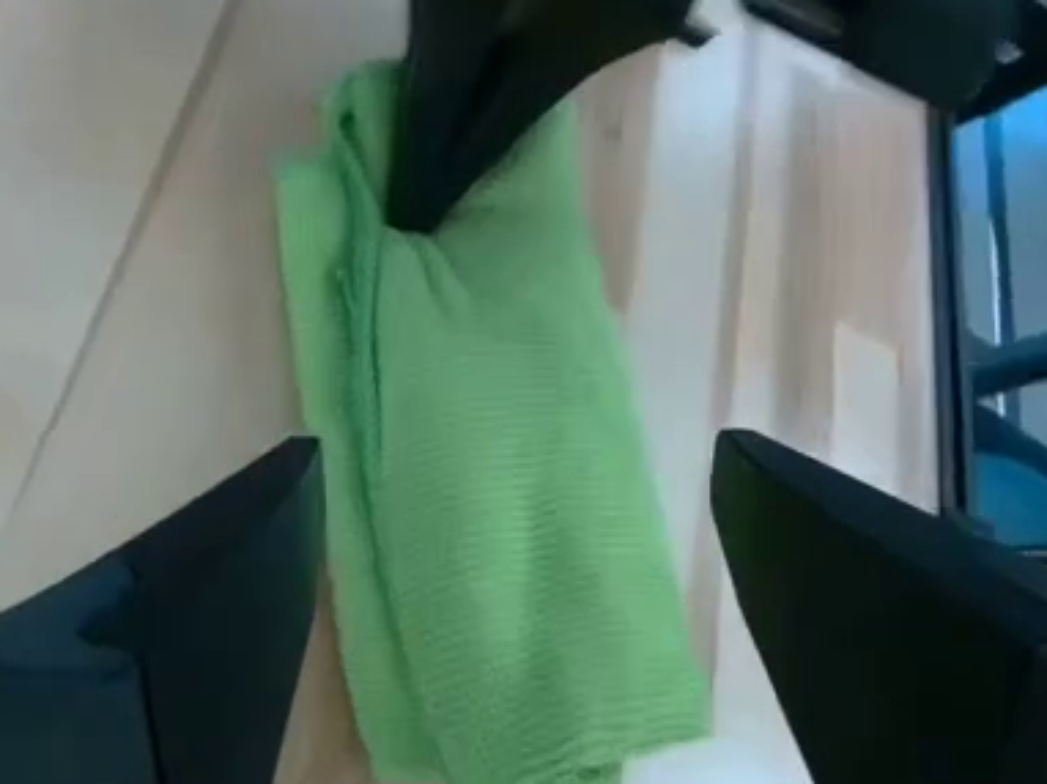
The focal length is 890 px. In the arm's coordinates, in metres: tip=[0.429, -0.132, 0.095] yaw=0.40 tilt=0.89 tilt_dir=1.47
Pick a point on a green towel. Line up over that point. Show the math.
Green towel: pixel (524, 681)
Spot straight below the gripper: (255, 564)
Offset right in the picture ≈ 0.049 m
Offset up in the picture ≈ -0.022 m
Picture right, in the arm's axes = (cos(yaw), sin(yaw)) = (cos(0.40), sin(0.40)) = (0.921, 0.389)
Picture up, in the arm's axes = (-sin(yaw), cos(yaw)) = (-0.389, 0.921)
Move = offset right × picture right + offset up × picture up = 0.049 × (0.921, 0.389) + (-0.022) × (-0.389, 0.921) = (0.054, -0.001) m
Goal = tip + move = (0.429, -0.132) + (0.054, -0.001) = (0.483, -0.133) m
Length of the move = √(0.054² + (-0.001)²) = 0.054 m
Lined up already (within 0.02 m)? 0.054 ≥ 0.02, so no
